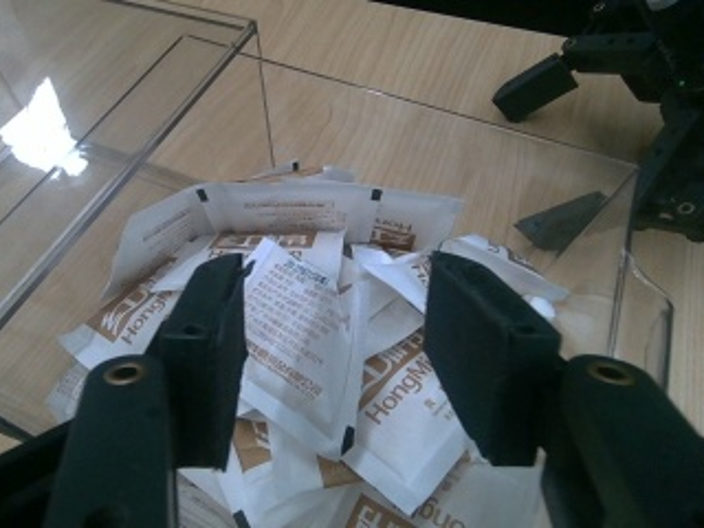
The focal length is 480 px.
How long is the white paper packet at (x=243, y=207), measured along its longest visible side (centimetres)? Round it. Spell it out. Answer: Seven centimetres.
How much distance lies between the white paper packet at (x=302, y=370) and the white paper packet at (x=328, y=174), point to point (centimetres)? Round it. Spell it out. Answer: Eight centimetres.
